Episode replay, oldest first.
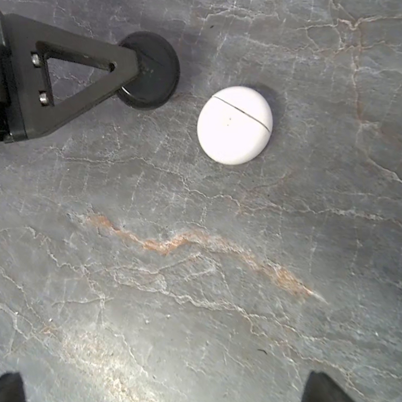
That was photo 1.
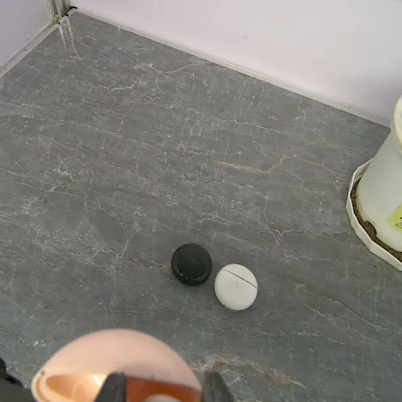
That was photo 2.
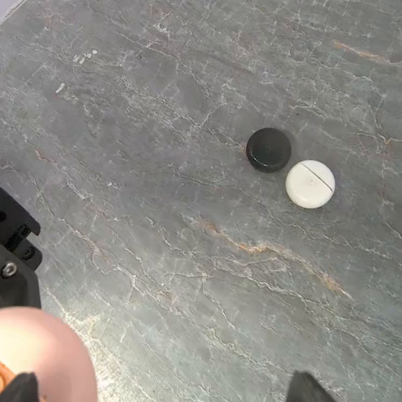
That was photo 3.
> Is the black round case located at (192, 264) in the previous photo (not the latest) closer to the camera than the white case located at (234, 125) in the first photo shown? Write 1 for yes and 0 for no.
0
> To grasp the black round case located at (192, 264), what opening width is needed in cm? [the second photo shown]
approx. 5 cm
